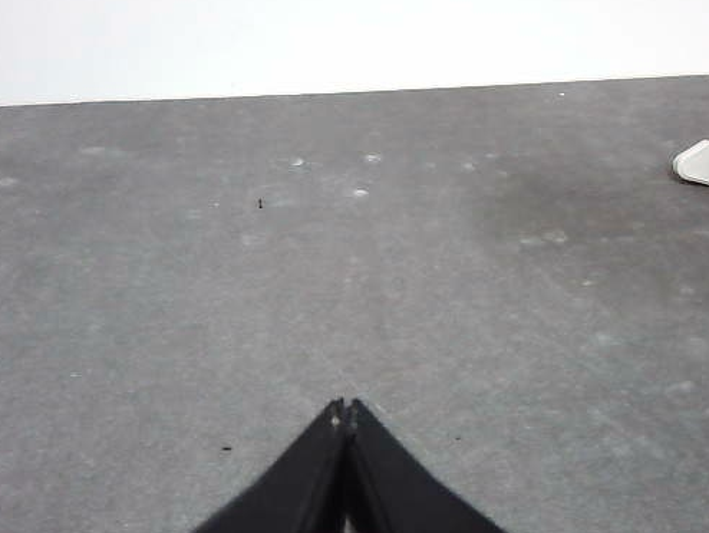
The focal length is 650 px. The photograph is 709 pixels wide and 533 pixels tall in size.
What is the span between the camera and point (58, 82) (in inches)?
27.45

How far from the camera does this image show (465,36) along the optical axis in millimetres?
713

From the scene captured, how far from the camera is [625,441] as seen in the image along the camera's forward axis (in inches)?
10.83

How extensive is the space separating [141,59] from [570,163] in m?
0.450

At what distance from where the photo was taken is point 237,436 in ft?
0.918

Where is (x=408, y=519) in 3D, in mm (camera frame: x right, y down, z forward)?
(7, 33, 83)

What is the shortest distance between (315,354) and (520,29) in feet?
1.728

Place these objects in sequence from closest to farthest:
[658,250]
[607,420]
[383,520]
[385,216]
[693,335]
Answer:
[383,520], [607,420], [693,335], [658,250], [385,216]

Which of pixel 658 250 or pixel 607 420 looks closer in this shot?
pixel 607 420

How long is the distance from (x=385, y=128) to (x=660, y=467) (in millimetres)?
424

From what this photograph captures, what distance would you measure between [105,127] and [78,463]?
17.45 inches

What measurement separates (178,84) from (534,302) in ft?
1.640

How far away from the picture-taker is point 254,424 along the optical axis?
286 millimetres

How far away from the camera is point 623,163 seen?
0.534 metres

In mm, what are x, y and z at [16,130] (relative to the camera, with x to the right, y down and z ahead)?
(-327, -132, 635)

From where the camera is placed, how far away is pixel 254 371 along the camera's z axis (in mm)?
316

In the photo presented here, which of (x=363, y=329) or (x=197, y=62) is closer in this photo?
(x=363, y=329)

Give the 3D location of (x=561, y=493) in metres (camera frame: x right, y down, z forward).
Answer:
(0.080, 0.088, 0.252)

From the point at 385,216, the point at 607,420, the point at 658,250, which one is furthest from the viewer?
the point at 385,216

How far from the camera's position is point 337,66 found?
0.716 m

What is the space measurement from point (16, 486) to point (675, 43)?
2.506ft

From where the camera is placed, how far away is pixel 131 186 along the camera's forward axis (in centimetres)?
51.1

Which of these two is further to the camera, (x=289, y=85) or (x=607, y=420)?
(x=289, y=85)
